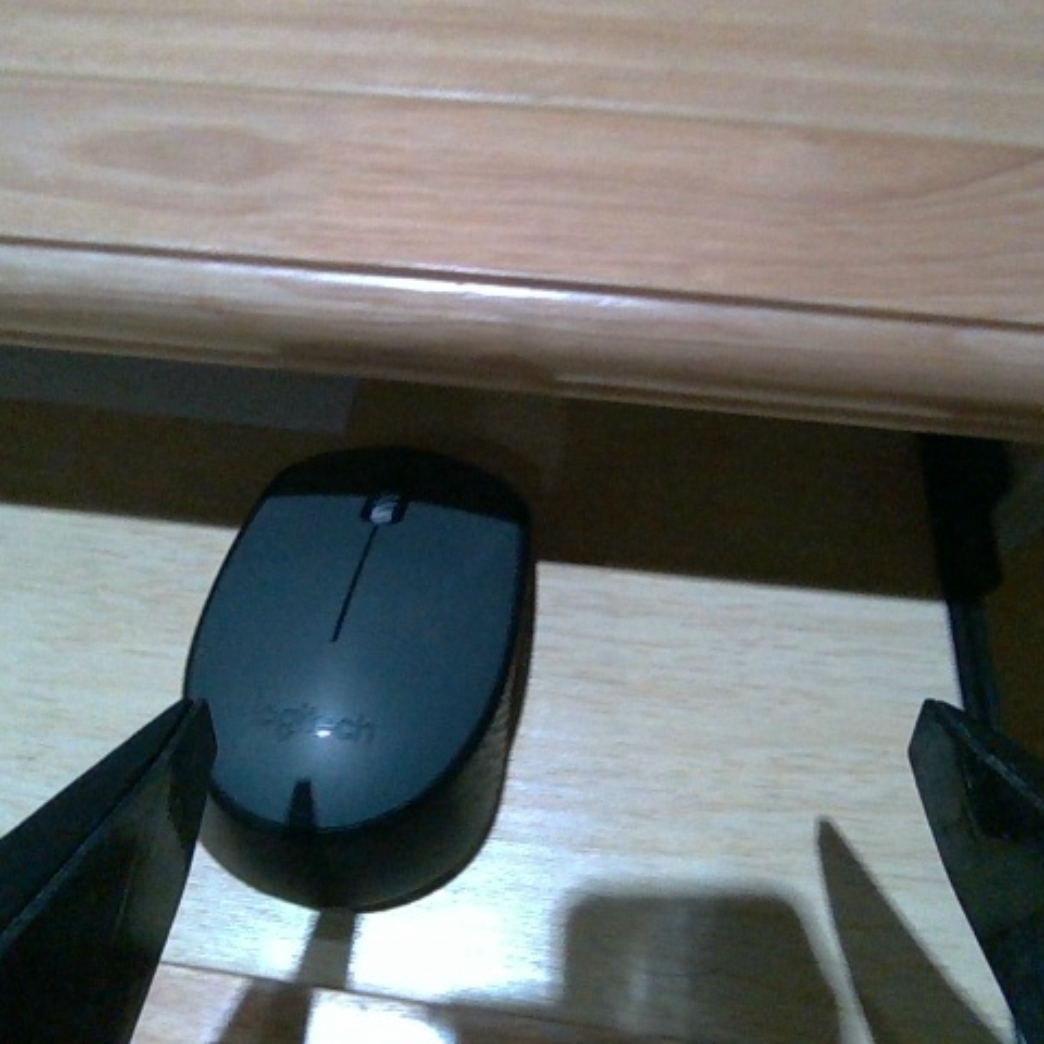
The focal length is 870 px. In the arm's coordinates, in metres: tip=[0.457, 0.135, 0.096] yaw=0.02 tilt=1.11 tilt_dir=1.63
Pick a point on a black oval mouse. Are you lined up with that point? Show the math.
Black oval mouse: pixel (357, 642)
Spot straight below the gripper: (541, 865)
Gap right in the picture ≈ -0.032 m
Gap up in the picture ≈ 0.033 m
Picture right, in the arm's axes = (cos(yaw), sin(yaw)) = (cos(0.02), sin(0.02)) = (1.000, 0.020)
Picture up, in the arm's axes = (-sin(yaw), cos(yaw)) = (-0.020, 1.000)
Move = gap right × picture right + gap up × picture up = -0.032 × (1.000, 0.020) + 0.033 × (-0.020, 1.000) = (-0.033, 0.032) m
Target = tip + move = (0.457, 0.135) + (-0.033, 0.032) = (0.424, 0.167) m
Distance to move = √((-0.033)² + 0.032²) = 0.046 m
Lined up (within 0.02 m)? 0.046 ≥ 0.02, so no
